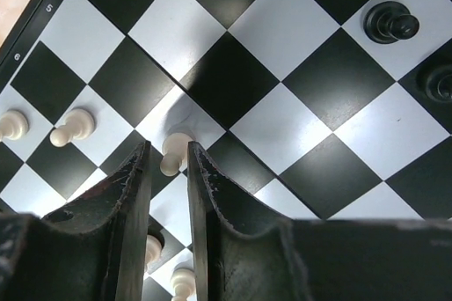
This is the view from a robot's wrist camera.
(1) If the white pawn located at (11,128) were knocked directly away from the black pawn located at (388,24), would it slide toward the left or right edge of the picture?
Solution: Left.
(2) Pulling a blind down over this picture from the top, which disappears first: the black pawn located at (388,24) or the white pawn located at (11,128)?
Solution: The black pawn.
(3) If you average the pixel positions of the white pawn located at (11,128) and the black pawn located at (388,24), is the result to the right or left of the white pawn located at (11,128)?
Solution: Right.
